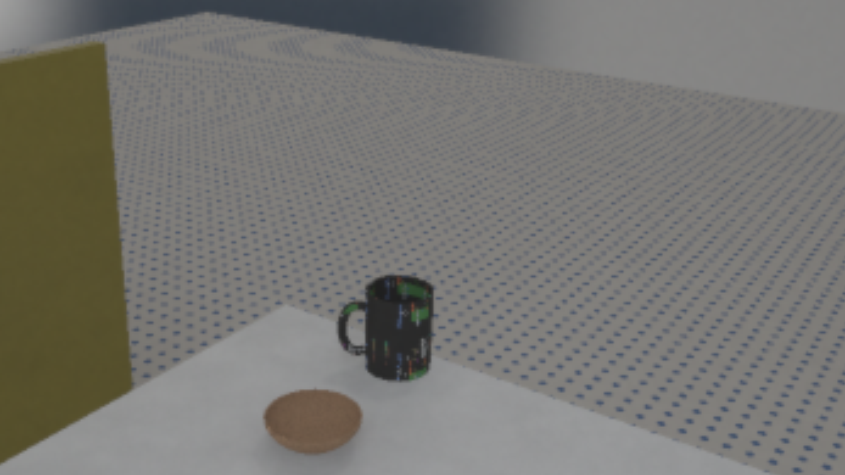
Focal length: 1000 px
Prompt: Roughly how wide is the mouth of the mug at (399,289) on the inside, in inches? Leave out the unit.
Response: 2.6

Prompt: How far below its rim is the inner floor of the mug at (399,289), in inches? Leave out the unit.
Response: 3.3

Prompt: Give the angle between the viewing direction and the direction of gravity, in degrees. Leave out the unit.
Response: 67

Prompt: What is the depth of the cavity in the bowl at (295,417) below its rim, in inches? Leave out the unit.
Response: 1.0

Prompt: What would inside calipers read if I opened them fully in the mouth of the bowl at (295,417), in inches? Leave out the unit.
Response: 3.5

